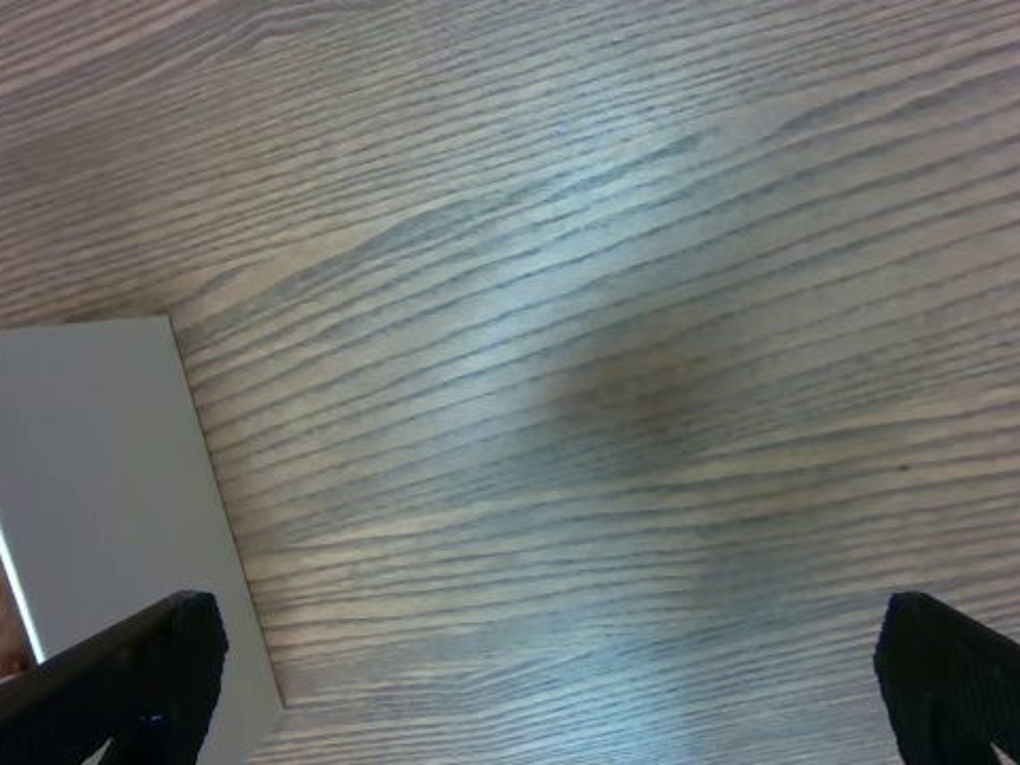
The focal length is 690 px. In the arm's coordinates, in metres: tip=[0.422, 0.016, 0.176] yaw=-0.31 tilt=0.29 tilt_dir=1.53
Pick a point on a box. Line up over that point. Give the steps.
Box: pixel (62, 396)
Spot straight below the gripper: (579, 400)
Gap right in the image ≈ -0.168 m
Gap up in the image ≈ 0.009 m
Image right, in the arm's axes = (cos(yaw), sin(yaw)) = (cos(-0.31), sin(-0.31)) = (0.952, -0.305)
Image up, in the arm's axes = (-sin(yaw), cos(yaw)) = (0.305, 0.952)
Move = gap right × image right + gap up × image up = -0.168 × (0.952, -0.305) + 0.009 × (0.305, 0.952) = (-0.157, 0.060) m
Target = tip + move = (0.422, 0.016) + (-0.157, 0.060) = (0.265, 0.076) m
Distance to move = √((-0.157)² + 0.060²) = 0.168 m
Lined up already (within 0.02 m)? 0.168 ≥ 0.02, so no
